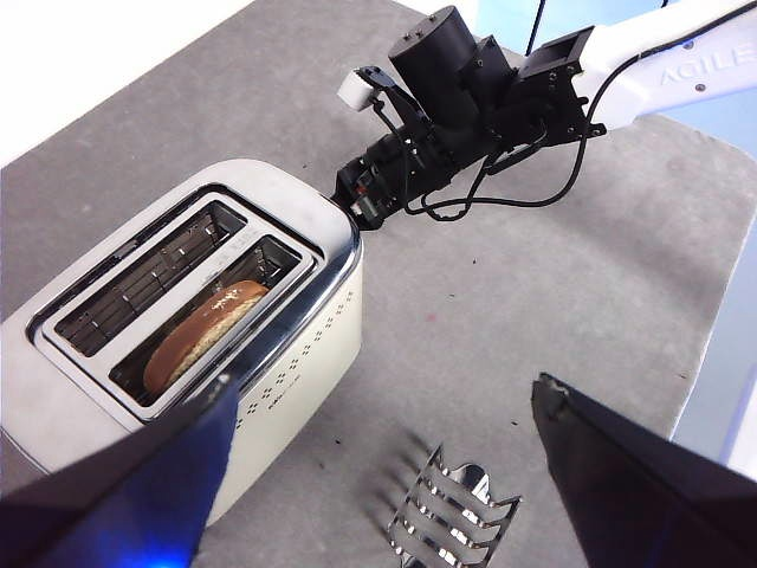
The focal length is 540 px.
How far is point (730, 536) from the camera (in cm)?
6.8
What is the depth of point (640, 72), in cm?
37.0
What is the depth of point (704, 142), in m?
0.725
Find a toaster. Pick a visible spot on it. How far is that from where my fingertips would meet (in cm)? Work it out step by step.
Where the fingertips would meet: at (387, 393), depth ≈ 13.3 cm
Toaster: at (243, 219), depth ≈ 40.2 cm
Forward = object depth − fingertip depth = 40.2 − 13.3 = 26.9 cm
Right of the fingertips ≈ -10.8 cm
Down from the fingertips ≈ -7.6 cm
Straight-line distance = √(forward² + right² + down²) = √(26.9² + (-10.8)² + (-7.6)²) = 30.0 cm
